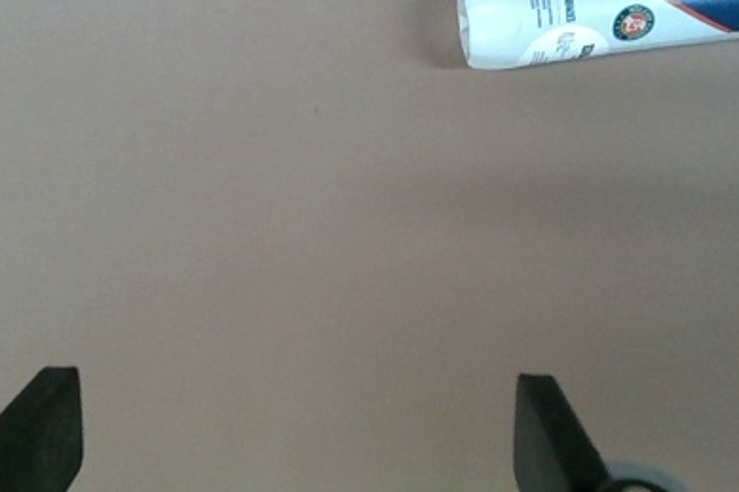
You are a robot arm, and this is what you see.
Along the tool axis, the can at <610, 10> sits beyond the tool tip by 14.8 inches.
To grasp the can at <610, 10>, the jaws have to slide right.
